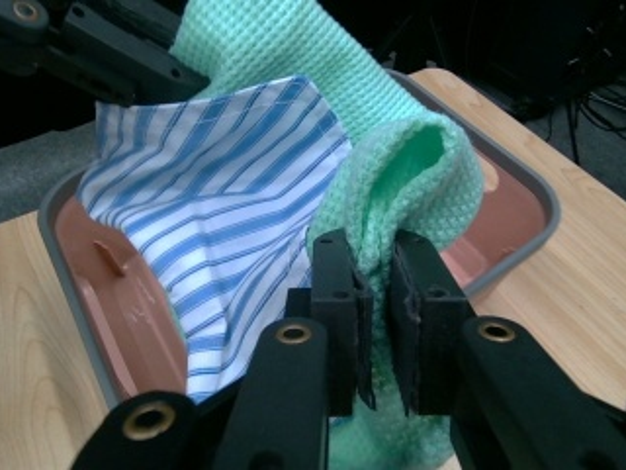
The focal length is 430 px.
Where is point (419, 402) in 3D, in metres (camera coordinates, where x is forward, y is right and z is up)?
(0.074, 0.019, -0.029)

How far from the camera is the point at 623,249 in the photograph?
343 mm

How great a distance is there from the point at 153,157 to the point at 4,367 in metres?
0.240

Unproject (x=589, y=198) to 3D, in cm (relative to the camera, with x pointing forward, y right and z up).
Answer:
(37.8, 25.5, 3.3)

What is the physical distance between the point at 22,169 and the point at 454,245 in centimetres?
134.9

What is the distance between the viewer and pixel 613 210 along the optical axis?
1.211ft

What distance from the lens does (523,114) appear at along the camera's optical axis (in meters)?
1.506

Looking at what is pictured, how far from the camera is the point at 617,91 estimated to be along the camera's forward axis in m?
1.616

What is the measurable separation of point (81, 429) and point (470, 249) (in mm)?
293

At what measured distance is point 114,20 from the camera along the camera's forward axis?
0.130m

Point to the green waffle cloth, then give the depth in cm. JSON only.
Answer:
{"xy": [407, 185], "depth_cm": 9.4}

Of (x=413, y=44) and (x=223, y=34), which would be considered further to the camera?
(x=413, y=44)

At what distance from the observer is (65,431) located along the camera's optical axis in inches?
10.21

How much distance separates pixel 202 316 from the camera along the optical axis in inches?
4.24

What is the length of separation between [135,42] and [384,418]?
0.391ft

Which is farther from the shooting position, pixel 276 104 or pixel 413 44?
pixel 413 44

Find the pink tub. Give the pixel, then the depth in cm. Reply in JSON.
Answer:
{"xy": [130, 324], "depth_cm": 29.6}

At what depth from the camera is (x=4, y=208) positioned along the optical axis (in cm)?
117.9

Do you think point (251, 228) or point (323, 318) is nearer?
point (323, 318)

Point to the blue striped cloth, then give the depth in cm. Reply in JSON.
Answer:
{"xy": [222, 214], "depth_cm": 12.5}
